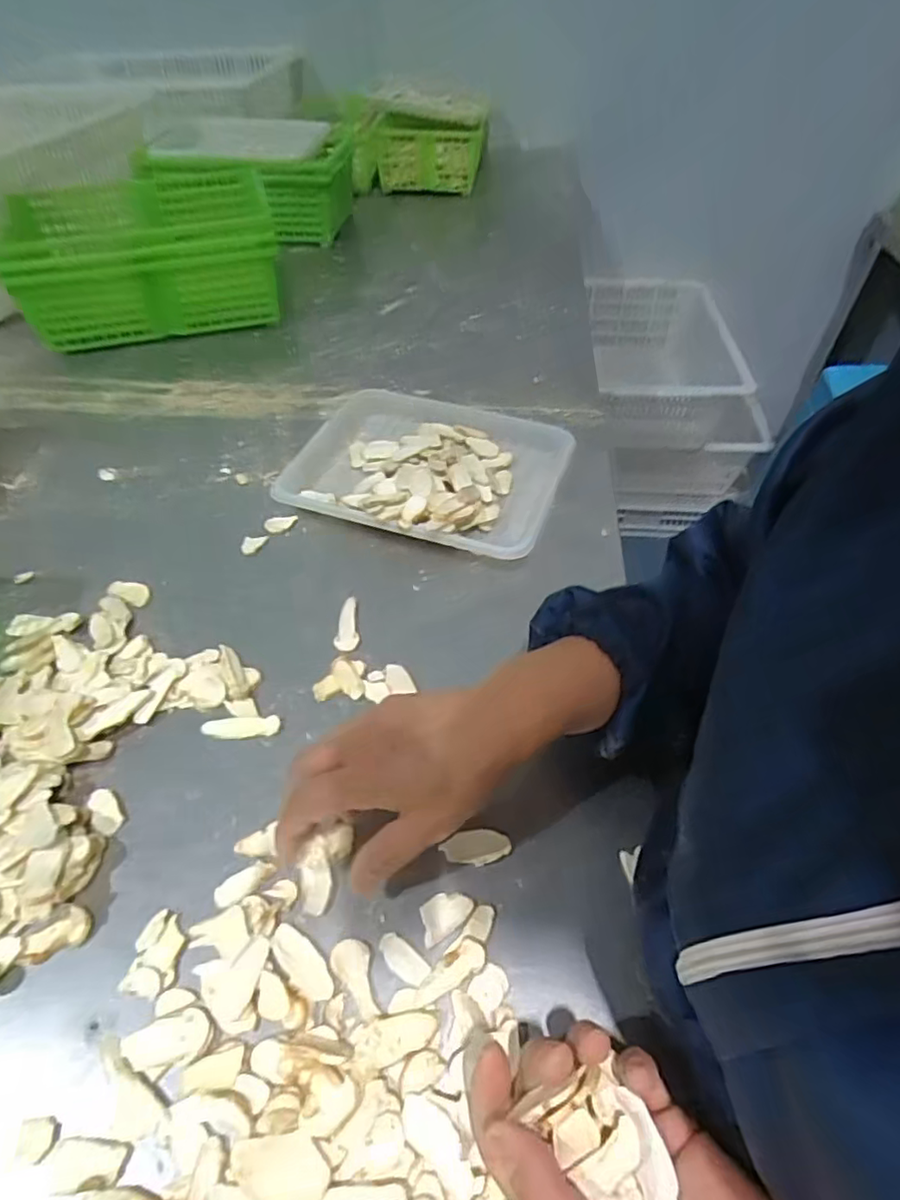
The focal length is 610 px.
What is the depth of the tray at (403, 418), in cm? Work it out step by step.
Edges: (305, 444), (552, 507)
Physical size ≈ 26.3 cm
Size in pixels = √((552 − 305)² + (507 − 444)²) = 255 px
Depth = focal length × physical size / size in pixels = 610 × 26.3 / 255 = 62.9 cm
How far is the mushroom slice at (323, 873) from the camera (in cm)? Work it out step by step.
Edges: (346, 821), (306, 916)
Physical size ≈ 6.5 cm
Size in pixels = √((346 − 306)² + (916 − 821)²) = 103 px
Depth = focal length × physical size / size in pixels = 610 × 6.5 / 103 = 38.5 cm
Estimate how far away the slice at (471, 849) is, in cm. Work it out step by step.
Edges: (438, 850), (509, 839)
Physical size ≈ 4.6 cm
Size in pixels = √((509 − 438)² + (850 − 839)²) = 72 px
Depth = focal length × physical size / size in pixels = 610 × 4.6 / 72 = 39.0 cm
